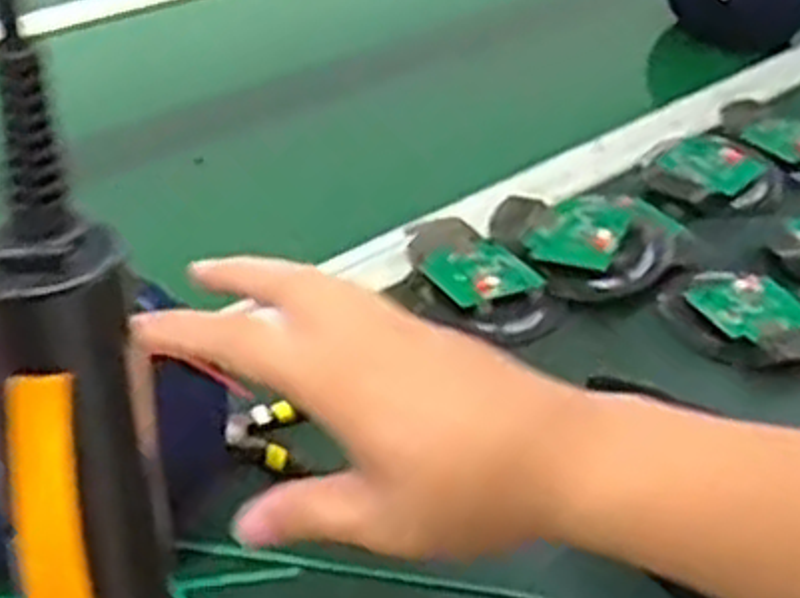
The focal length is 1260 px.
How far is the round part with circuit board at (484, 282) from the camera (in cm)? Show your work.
Opposite edges: (407, 232), (554, 327)
Real size ≈ 10.3 cm
Size in the image = √((554 - 407)² + (327 - 232)²) = 175 px
Depth = focal length × real size / size in the image = 1260 × 10.3 / 175 = 74.2 cm
